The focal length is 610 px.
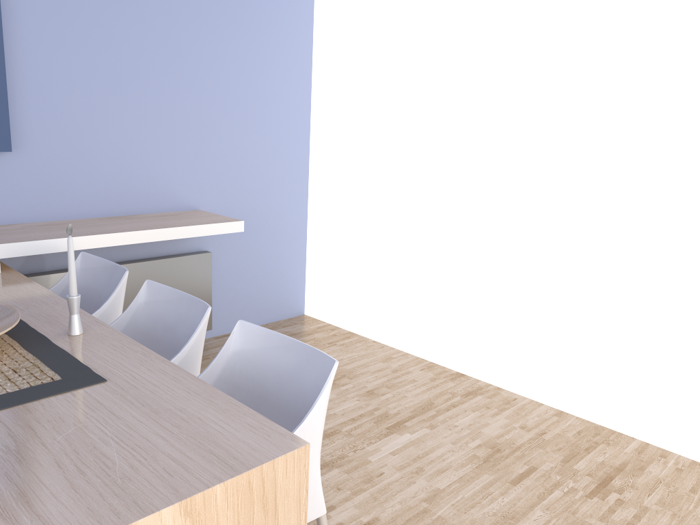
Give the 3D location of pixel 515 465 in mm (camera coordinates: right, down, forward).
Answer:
(711, 873, 2601)

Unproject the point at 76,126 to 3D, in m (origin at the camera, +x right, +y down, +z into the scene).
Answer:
(-1.39, -0.69, 3.09)

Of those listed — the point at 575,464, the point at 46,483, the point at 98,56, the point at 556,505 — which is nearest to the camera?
the point at 46,483

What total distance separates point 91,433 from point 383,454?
1577 mm

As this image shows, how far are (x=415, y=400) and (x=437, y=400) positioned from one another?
0.38 ft

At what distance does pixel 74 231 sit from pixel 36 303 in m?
0.77

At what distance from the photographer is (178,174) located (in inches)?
140

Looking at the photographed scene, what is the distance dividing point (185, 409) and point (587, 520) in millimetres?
1632

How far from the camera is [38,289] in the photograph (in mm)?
2335

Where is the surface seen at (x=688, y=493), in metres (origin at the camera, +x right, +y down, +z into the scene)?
(1.38, 0.94, 2.46)

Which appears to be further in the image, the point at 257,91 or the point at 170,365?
the point at 257,91

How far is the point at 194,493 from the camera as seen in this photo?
1118 mm

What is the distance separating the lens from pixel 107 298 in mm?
2591

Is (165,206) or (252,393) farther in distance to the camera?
(165,206)

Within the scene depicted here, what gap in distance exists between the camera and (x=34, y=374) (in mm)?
1583

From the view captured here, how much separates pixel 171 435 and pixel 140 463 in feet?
0.39

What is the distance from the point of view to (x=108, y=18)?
10.2 ft

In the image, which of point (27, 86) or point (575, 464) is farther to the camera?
point (27, 86)

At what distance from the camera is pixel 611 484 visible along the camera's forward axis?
98.3 inches

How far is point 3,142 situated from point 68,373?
5.61 ft

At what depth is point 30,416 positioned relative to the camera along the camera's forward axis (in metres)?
1.37

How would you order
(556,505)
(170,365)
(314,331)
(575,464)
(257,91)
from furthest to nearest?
1. (314,331)
2. (257,91)
3. (575,464)
4. (556,505)
5. (170,365)

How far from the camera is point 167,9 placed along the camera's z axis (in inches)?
130
